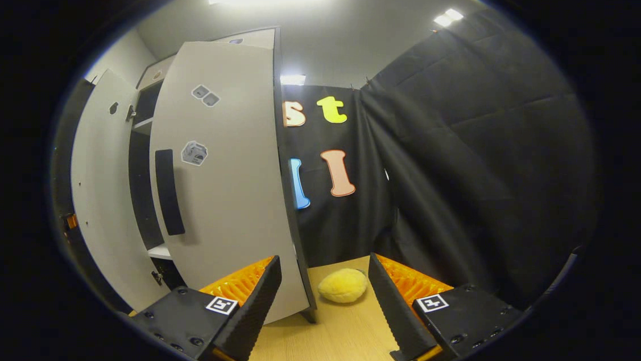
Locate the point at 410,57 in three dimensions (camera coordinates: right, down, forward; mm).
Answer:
(529, -832, 731)

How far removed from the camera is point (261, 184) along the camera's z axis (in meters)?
0.35

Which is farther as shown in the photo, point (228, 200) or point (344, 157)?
point (344, 157)

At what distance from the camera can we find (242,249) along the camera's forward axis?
1.091 ft

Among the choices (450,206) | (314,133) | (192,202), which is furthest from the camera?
(314,133)

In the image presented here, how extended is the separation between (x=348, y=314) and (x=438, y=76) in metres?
1.20

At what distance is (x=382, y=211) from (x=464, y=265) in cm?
65.7

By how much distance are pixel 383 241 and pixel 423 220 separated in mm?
367

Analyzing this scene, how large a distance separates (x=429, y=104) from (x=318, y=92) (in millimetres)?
906

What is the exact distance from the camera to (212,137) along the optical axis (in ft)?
1.05

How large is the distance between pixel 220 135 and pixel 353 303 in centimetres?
70.7

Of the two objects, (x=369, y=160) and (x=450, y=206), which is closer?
(x=450, y=206)

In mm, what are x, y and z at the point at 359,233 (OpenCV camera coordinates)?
(242, 375, 1083)

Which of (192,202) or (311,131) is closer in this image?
(192,202)

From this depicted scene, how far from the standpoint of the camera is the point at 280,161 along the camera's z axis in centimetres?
36.4

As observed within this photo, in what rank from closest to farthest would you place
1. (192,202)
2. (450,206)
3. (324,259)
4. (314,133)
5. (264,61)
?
(192,202)
(264,61)
(450,206)
(324,259)
(314,133)

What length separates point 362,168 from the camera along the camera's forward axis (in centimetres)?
117.6

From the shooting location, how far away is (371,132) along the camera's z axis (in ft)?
4.08

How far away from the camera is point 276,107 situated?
0.36 meters

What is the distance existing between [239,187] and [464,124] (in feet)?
2.73

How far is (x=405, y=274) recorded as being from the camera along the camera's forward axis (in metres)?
0.10

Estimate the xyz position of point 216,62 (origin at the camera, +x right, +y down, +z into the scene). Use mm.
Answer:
(-271, -348, 316)

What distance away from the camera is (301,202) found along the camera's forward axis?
3.534 feet
